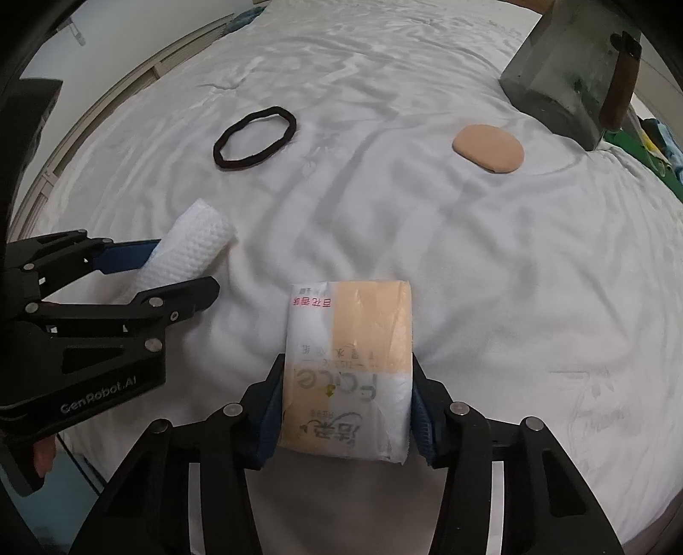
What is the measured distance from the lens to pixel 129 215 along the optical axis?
17.1 centimetres

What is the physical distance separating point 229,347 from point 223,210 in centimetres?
8.6

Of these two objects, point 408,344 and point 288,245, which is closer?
point 408,344

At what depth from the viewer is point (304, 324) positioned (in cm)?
9.8

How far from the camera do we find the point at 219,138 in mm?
181

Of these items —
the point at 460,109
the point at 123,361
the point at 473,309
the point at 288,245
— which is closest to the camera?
the point at 123,361

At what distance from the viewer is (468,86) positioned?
185 millimetres

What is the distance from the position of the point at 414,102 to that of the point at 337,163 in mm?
104

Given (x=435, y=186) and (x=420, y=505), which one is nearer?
(x=420, y=505)

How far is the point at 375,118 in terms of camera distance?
169 millimetres

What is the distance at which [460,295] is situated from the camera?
0.110m

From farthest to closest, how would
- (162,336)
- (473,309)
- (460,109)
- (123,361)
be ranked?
(460,109) > (473,309) > (162,336) > (123,361)

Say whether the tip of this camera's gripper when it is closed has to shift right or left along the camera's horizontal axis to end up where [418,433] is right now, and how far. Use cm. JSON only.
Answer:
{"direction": "right", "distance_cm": 2.5}

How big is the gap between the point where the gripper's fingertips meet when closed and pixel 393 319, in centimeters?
4.7

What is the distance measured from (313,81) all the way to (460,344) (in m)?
0.274

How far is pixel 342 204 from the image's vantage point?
0.454 feet

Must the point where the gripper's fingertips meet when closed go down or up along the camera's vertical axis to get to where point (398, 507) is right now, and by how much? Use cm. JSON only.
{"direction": "down", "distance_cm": 5.4}

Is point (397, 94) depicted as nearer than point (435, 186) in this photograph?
No

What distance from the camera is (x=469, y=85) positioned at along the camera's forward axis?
0.185 meters

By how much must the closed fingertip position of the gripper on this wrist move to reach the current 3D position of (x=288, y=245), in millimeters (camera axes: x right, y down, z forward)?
(-27, -57, 4)

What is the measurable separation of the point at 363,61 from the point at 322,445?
1.158 ft

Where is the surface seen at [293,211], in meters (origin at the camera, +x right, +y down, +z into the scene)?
(-0.026, -0.041, 0.141)

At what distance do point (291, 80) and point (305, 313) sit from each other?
26.7 centimetres

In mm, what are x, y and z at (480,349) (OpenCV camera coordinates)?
(60, 27, 99)

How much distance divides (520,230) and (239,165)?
0.598ft

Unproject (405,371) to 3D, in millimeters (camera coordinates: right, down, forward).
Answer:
(23, 30, 88)

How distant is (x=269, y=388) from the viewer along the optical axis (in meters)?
0.087
